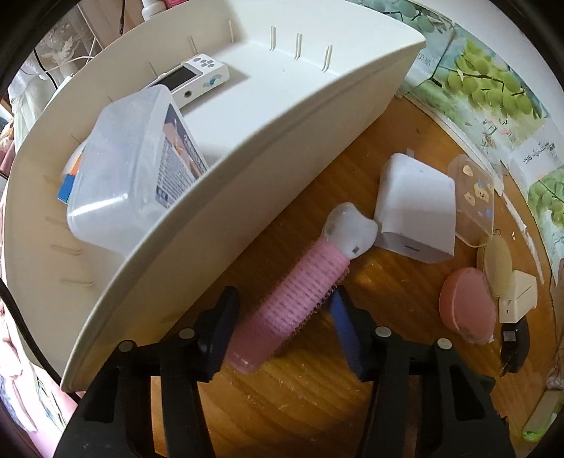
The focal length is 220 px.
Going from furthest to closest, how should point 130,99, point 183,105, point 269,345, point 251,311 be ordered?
point 183,105, point 251,311, point 269,345, point 130,99

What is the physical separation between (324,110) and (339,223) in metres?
0.06

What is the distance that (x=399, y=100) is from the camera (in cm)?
16.5

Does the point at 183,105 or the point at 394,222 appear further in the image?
the point at 183,105

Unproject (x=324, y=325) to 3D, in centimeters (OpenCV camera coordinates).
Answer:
(2.5, 5.4, 12.0)

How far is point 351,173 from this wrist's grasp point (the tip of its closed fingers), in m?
0.09

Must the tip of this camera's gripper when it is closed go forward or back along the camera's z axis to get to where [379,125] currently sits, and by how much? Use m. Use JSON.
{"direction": "forward", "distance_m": 0.025}

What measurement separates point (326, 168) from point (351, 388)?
0.490 feet

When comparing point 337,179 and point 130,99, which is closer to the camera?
point 130,99

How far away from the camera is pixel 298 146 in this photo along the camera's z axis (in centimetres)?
7.3

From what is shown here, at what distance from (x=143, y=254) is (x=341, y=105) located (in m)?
0.08

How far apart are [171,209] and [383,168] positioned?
0.13m

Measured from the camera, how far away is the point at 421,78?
0.18 metres

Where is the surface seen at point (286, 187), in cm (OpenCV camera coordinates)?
(0.2, -2.3, 10.2)

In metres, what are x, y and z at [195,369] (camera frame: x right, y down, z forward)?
(-0.031, 0.048, 0.062)

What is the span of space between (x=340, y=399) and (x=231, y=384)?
0.232 feet

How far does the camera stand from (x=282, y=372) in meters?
0.11

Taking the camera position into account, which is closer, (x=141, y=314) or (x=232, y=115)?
(x=141, y=314)

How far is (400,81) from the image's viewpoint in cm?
11.2

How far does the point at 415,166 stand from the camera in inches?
4.38

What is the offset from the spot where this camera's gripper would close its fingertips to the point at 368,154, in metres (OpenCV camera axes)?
(0.065, -0.097, 0.017)

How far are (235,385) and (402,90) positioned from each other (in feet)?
0.99

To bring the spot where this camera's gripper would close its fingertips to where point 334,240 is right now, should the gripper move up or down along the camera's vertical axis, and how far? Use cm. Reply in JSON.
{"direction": "up", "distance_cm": 3.2}

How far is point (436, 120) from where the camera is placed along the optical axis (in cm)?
16.0

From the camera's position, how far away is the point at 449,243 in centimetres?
10.1

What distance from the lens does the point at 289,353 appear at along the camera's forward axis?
11.6cm

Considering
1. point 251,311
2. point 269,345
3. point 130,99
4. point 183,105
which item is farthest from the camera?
point 183,105
